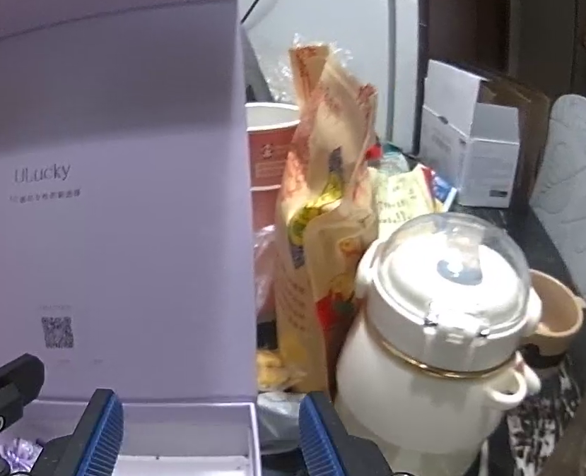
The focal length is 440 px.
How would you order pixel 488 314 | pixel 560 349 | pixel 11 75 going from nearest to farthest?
pixel 488 314, pixel 11 75, pixel 560 349

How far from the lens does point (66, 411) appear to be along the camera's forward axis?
0.218 meters

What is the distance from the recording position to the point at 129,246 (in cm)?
21.3

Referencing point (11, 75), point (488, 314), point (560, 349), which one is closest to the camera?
point (488, 314)

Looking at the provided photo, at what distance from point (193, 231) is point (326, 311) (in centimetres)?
7.9

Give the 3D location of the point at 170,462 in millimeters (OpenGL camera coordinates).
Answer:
(-75, -144, -243)

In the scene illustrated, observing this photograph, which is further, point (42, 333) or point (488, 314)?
point (42, 333)

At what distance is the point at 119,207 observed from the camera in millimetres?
211

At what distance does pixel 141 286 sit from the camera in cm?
21.6

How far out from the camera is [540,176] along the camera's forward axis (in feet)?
2.107

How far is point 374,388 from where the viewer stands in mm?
192

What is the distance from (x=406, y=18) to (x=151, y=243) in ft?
2.381

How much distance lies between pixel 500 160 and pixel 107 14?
55.1 centimetres

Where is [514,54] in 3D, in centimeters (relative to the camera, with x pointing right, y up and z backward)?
(184.4, 149.6, -299.2)

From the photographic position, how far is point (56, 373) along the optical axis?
21.5 cm

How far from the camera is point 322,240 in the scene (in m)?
0.209

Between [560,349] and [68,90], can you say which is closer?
[68,90]

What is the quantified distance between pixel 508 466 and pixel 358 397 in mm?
156

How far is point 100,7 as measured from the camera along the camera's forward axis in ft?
0.638

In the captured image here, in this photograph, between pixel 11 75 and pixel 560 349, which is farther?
pixel 560 349

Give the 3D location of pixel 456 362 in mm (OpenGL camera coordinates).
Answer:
(70, -49, -168)

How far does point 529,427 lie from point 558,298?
102mm

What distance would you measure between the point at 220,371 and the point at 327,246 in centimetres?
9.0
